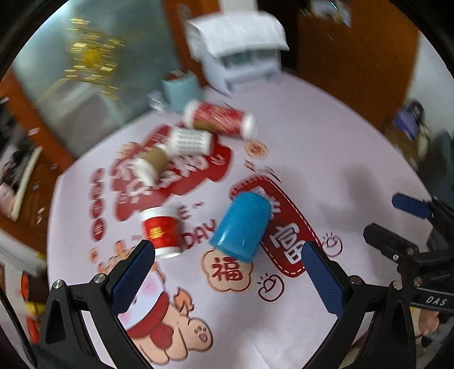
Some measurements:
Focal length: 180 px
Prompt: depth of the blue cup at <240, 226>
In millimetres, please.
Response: About 256 millimetres

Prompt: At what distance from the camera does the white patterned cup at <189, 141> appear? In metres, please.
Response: About 0.382 metres

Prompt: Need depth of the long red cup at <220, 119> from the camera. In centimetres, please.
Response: About 39.5 centimetres

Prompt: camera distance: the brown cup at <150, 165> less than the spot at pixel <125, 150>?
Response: Yes

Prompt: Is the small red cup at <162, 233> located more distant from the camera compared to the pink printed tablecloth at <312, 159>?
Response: No

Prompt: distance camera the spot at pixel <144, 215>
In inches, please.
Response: About 11.1 inches

